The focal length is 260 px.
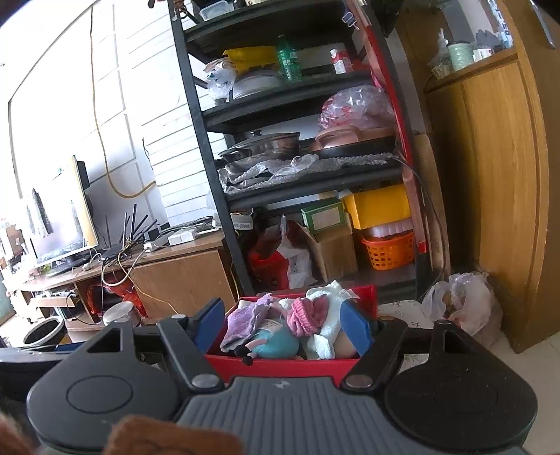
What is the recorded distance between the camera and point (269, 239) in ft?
3.014

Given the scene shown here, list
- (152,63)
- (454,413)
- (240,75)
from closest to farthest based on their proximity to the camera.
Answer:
1. (454,413)
2. (240,75)
3. (152,63)

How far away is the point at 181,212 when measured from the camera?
1.107 metres

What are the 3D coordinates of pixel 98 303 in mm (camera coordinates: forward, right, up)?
(986, -870, -286)

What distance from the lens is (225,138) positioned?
979 mm

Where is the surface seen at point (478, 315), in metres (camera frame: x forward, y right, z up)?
(0.454, 0.446, -0.164)

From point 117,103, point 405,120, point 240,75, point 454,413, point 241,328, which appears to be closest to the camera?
point 454,413

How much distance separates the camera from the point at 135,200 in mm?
1162

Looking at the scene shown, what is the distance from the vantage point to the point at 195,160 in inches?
40.01

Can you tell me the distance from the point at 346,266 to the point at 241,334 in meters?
0.578

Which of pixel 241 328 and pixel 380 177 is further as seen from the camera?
pixel 380 177

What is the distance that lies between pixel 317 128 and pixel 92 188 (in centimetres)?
121.5

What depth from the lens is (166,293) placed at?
872 millimetres

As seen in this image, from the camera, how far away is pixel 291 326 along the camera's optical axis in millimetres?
355

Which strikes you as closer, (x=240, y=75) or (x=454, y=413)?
(x=454, y=413)

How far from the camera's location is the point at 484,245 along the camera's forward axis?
0.648m

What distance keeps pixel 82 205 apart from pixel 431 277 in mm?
1523

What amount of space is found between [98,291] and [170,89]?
0.968 metres

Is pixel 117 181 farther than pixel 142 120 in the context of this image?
Yes

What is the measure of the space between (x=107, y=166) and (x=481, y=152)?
5.254ft

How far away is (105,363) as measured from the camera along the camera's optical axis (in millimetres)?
53

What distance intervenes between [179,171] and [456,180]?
111.0 cm

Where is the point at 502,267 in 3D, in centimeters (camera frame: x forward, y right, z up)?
(55.3, 63.6, -7.1)
